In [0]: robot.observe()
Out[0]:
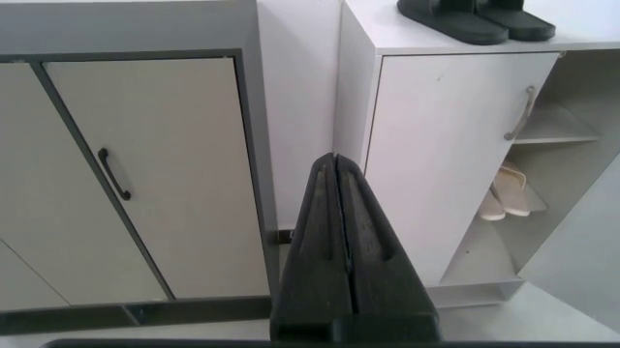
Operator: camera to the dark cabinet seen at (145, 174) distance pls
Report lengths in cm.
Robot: Approximately 48.7 cm.
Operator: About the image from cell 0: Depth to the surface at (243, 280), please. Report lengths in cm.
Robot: Estimated at 71.0 cm.
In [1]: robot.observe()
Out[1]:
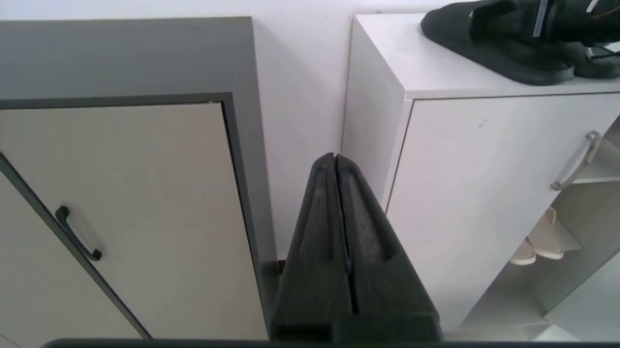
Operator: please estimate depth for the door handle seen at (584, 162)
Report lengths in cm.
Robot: It's roughly 36.9 cm from the lens.
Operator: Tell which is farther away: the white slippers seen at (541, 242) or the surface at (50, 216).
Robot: I think the white slippers seen at (541, 242).
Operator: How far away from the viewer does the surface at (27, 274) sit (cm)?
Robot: Estimated at 44.3 cm.
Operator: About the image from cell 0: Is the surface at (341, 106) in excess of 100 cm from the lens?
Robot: no
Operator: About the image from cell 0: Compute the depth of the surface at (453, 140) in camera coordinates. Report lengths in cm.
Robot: The surface at (453, 140) sits about 48.1 cm away.
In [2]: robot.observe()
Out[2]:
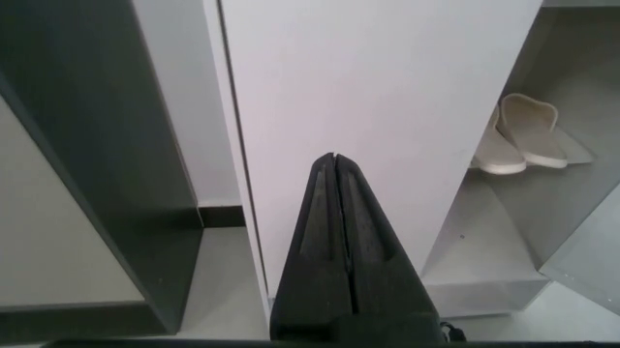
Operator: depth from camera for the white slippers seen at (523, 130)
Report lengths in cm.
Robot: Around 44.8 cm.
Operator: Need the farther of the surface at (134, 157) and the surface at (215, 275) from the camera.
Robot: That would be the surface at (215, 275).
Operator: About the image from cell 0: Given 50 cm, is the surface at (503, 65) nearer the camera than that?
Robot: yes
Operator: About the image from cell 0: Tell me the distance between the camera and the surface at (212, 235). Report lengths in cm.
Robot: Close to 59.6 cm.
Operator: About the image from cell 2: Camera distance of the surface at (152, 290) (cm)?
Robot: Depth: 47.5 cm.
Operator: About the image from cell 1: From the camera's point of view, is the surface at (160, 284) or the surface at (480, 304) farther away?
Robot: I'd go with the surface at (480, 304).
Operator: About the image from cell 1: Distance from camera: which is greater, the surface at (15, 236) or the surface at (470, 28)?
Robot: That would be the surface at (15, 236).
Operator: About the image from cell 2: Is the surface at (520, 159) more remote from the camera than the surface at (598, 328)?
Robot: no
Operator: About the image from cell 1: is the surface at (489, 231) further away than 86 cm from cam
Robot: no
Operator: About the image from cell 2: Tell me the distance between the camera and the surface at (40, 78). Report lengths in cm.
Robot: Approximately 27.5 cm.
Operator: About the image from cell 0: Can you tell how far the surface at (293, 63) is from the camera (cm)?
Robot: Around 65.3 cm.
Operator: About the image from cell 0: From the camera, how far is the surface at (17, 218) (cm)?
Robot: I'd say 53.0 cm.
